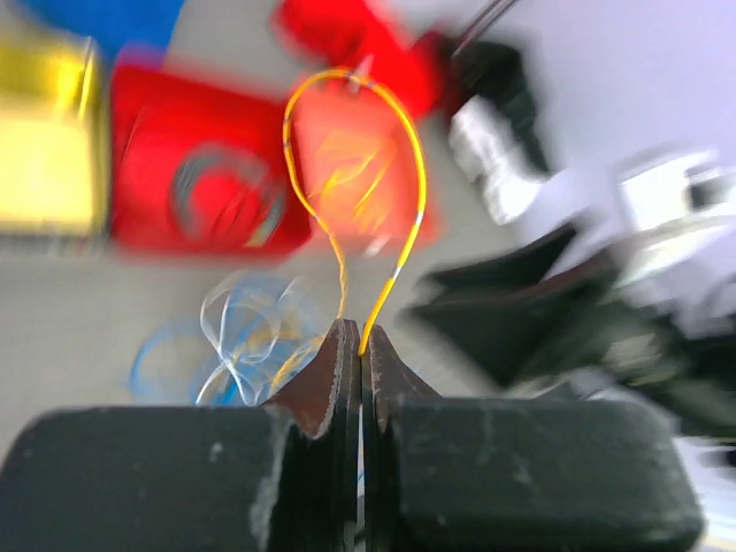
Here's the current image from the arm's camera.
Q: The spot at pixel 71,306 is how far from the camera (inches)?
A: 14.9 inches.
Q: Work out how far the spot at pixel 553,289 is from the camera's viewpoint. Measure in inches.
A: 9.5 inches.
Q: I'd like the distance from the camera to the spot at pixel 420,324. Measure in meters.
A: 0.284 meters.
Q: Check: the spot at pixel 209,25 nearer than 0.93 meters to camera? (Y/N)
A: Y.
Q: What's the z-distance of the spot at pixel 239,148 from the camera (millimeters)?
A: 527 millimeters.
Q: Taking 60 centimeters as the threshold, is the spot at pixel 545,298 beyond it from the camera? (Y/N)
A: N.
